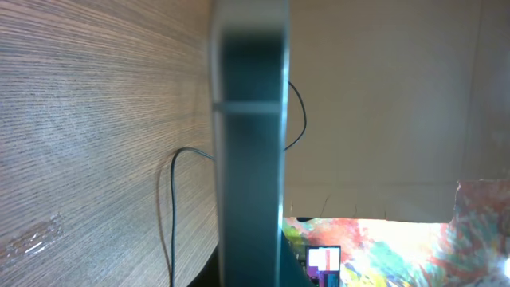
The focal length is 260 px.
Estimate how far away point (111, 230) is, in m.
0.218
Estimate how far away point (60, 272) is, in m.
0.173
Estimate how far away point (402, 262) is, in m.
2.321
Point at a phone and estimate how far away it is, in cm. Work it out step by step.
Pixel: (323, 255)
Opposite edges: (306, 266), (339, 266)
Apparent size = 339 - 306 = 33 px
Real size ≈ 30.4 cm
Depth = focal length × real size / apparent size = 260 × 30.4 / 33 = 239.5 cm
